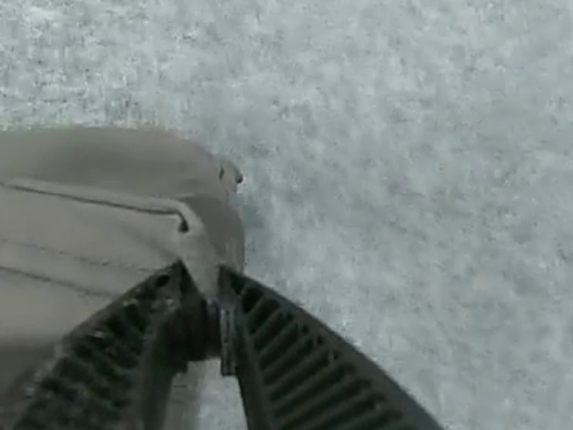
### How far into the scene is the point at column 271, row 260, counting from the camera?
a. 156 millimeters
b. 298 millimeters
b

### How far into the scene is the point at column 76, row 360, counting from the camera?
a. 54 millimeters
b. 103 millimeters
b

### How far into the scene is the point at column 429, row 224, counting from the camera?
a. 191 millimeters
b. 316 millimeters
b

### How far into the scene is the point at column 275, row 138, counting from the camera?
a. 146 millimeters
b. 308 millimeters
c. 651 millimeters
b

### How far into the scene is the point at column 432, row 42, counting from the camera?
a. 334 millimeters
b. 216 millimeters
a

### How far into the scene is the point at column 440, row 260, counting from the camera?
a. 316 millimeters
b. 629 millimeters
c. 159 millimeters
a

